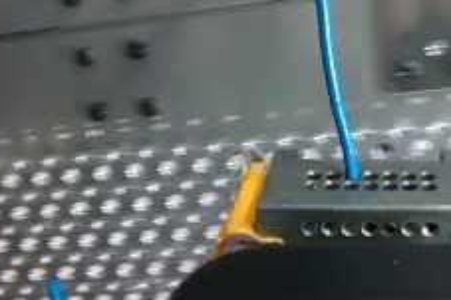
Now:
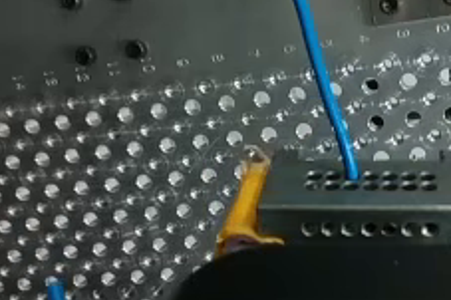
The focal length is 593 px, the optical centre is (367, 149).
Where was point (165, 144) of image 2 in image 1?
[176, 199]
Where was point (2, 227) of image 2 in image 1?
[6, 276]
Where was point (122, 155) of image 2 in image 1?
[129, 210]
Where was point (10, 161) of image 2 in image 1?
[16, 212]
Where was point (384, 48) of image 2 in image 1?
[399, 114]
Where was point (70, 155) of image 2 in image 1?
[75, 209]
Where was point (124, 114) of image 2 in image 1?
[133, 169]
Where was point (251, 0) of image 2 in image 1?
[268, 63]
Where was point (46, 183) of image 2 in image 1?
[51, 235]
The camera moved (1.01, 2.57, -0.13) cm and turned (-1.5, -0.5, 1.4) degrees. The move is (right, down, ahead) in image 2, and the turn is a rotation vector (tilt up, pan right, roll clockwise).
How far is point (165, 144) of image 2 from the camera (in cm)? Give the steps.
Same point in image 1: (176, 199)
Lens distortion: small
With the camera's turn undone = (176, 199) rotated by (1.5, 0.5, -1.4) degrees = (183, 188)
Shift in y = 188 - 144 = 44 px
Pixels from centre = 188 - 149 = 39 px
Depth = (focal length * move down - pixels from centre * move ahead) / shift = (593 * 2.57 - 39 * (-0.13)) / 44 = (1524.01 - (-5.07)) / 44 = 1529.08 / 44 = 34.8 cm
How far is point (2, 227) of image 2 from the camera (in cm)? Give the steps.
Same point in image 1: (6, 276)
Lens distortion: small
With the camera's turn undone = (6, 276) rotated by (1.5, 0.5, -1.4) degrees = (18, 268)
Shift in y = 268 - 227 = 41 px
Pixels from centre = 268 - 149 = 119 px
Depth = (focal length * move down - pixels from centre * move ahead) / shift = (593 * 2.57 - 119 * (-0.13)) / 41 = (1524.01 - (-15.47)) / 41 = 1539.48 / 41 = 37.5 cm
